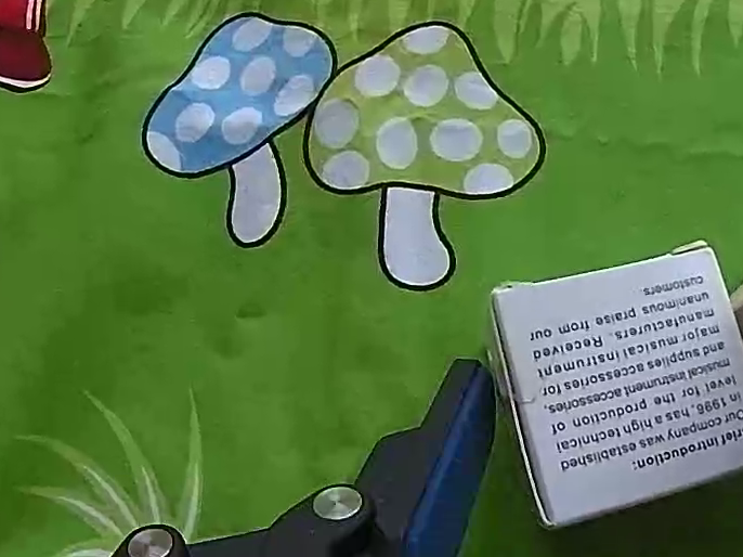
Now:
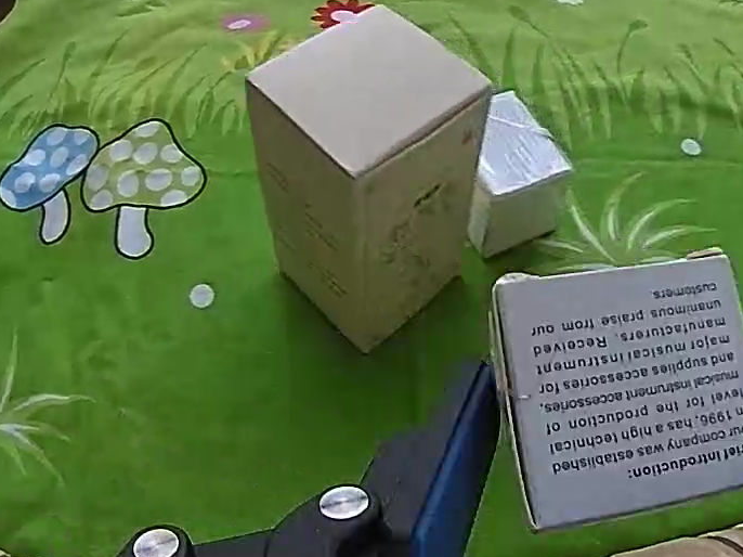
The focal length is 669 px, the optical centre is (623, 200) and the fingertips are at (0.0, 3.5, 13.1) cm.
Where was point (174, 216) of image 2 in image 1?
[491, 214]
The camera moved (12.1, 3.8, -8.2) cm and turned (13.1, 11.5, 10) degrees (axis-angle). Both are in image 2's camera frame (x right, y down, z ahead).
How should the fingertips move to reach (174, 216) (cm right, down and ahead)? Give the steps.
In image 1: (491, 214)
Lens distortion: noticeable, but triangulation still works here
Without the rotation = (491, 214) rotated by (-13.1, -11.5, -10) degrees = (355, 414)
Disparity in y = 414 - 216 = 198 px
Pixels from centre = 414 - 200 = 214 px
Depth = (focal length × move down - pixels from centre × move ahead) / disparity = (669 × 3.8 - 214 × (-8.2)) / 198 = (2542.2 - (-1754.8)) / 198 = 4297 / 198 = 21.7 cm
Right of the camera ≈ -17.4 cm
Down from the camera ≈ 0.6 cm
From the fingertips = (right, down, depth) - fingertips = (-17.4, 0.6, 21.7) - (0.0, 3.5, 13.1) = (-17.4, -2.9, 8.6) cm
Between the fingers? no
